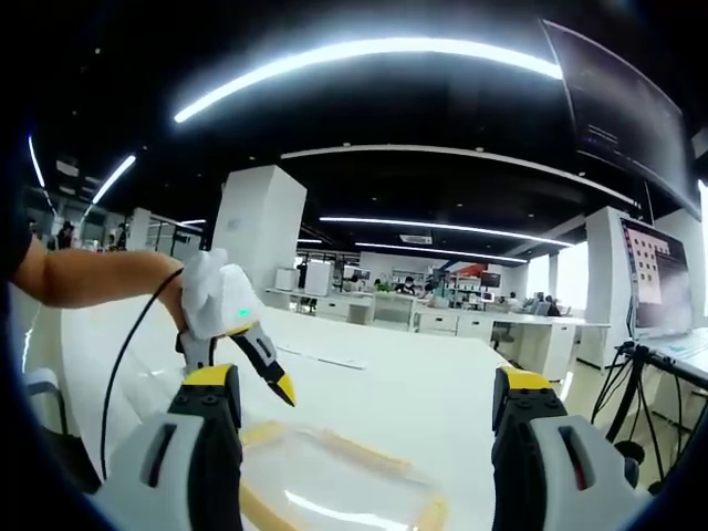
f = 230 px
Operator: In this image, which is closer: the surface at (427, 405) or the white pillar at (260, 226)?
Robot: surface at (427, 405)
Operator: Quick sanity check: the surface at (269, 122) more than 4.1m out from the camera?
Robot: no
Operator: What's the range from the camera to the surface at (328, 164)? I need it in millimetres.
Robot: 3133
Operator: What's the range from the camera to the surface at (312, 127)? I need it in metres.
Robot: 2.357
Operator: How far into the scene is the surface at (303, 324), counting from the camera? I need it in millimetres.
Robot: 997
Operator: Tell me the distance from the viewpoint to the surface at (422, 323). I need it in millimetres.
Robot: 2342
